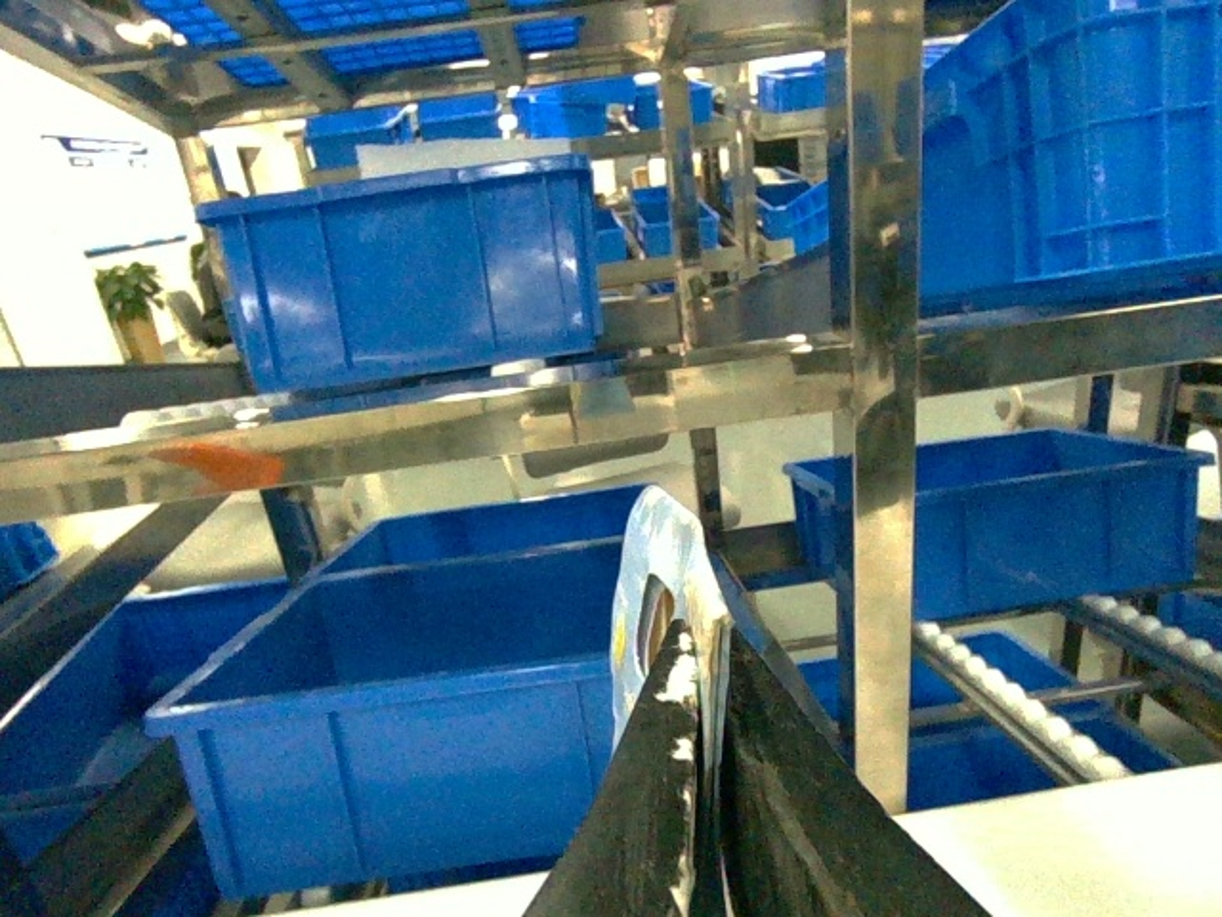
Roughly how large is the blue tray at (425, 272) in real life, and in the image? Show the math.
Physical size ≈ 32.6 cm
Edges: (230, 300), (595, 249)
Apparent size = √((595 − 230)² + (300 − 249)²) = 369 px
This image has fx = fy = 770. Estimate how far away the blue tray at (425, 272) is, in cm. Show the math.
Distance = focal length × physical size / apparent size = 770 × 32.6 / 369 = 68.0 cm
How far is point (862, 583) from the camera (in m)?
0.476
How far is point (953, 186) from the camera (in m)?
0.527
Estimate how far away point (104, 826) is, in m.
0.687
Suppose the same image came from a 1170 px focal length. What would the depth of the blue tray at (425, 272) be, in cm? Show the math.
Distance = focal length × physical size / apparent size = 1170 × 32.6 / 369 = 103.4 cm
